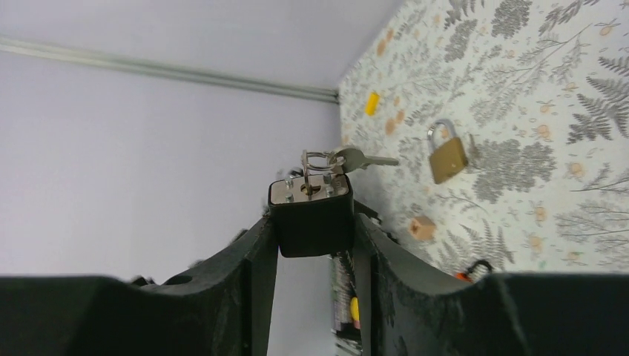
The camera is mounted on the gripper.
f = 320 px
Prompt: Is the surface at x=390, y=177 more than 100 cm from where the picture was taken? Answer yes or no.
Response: No

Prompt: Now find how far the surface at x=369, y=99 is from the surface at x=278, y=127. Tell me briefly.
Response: Straight line: 31.4 cm.

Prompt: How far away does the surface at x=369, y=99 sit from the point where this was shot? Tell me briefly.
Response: Around 76.3 cm.

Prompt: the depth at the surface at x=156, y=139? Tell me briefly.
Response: Looks like 82.9 cm.

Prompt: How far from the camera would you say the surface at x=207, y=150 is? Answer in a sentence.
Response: Its depth is about 86.9 cm.

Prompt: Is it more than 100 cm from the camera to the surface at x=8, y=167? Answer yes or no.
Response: No

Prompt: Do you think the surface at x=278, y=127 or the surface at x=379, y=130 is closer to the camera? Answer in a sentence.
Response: It's the surface at x=379, y=130.

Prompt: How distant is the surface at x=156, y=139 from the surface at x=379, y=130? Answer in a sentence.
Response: It's about 56.7 cm.

